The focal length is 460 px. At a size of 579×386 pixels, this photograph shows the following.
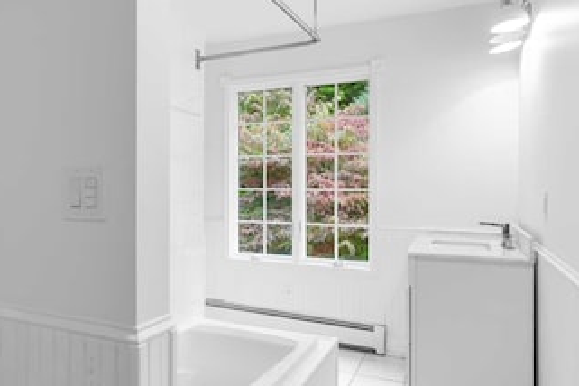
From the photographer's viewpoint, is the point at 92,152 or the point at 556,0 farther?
the point at 556,0

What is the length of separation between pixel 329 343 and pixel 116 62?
2.06 meters

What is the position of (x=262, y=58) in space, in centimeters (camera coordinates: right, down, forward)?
(-28, -120, 413)

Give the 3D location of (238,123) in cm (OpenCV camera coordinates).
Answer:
(-51, -66, 433)

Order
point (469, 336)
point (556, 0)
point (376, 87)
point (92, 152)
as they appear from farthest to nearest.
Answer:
point (376, 87), point (469, 336), point (556, 0), point (92, 152)

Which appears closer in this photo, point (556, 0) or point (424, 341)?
point (556, 0)

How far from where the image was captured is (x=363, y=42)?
3881 mm

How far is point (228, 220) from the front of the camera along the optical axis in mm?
4274

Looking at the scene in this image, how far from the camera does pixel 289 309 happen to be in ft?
13.3

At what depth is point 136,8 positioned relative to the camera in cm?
101

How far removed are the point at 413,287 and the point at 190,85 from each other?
1.90m

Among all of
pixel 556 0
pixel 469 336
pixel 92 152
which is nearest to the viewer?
pixel 92 152

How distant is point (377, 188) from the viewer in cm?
387

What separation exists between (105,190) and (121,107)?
0.20m

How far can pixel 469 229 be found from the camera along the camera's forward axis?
3627 mm

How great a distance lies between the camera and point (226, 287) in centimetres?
424

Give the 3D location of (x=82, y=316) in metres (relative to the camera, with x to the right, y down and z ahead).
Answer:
(-0.51, 0.30, 1.05)

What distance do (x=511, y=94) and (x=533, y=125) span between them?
84 cm

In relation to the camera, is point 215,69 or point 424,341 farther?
point 215,69

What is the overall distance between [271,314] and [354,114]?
1.86 m

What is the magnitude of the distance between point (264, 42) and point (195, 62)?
3.83 feet

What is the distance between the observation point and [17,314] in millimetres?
1116

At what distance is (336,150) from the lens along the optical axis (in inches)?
159
